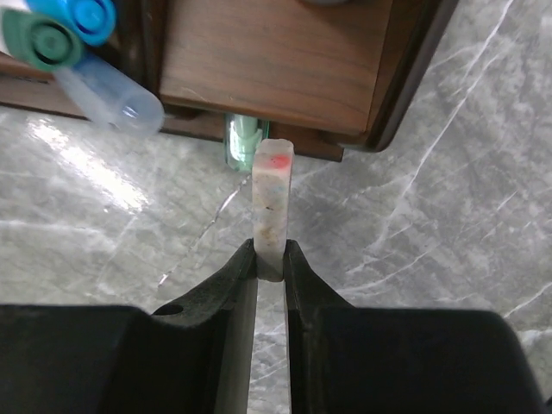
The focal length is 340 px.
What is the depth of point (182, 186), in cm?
19.9
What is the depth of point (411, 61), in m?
0.095
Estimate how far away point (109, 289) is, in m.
0.208
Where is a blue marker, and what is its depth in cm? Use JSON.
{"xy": [90, 17], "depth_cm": 8.3}
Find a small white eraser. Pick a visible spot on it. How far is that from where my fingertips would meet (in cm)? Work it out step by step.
Where the fingertips would meet: pixel (270, 247), depth ≈ 14.9 cm
Small white eraser: pixel (272, 163), depth ≈ 11.0 cm
Ahead = object depth - fingertip depth = 11.0 - 14.9 = -3.9 cm
Right of the fingertips ≈ 0.2 cm
Down from the fingertips ≈ -3.2 cm
Total distance = √(ahead² + right² + down²) = √((-3.9)² + 0.2² + (-3.2)²) = 5.0 cm
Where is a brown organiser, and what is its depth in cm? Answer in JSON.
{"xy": [332, 73], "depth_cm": 10.9}
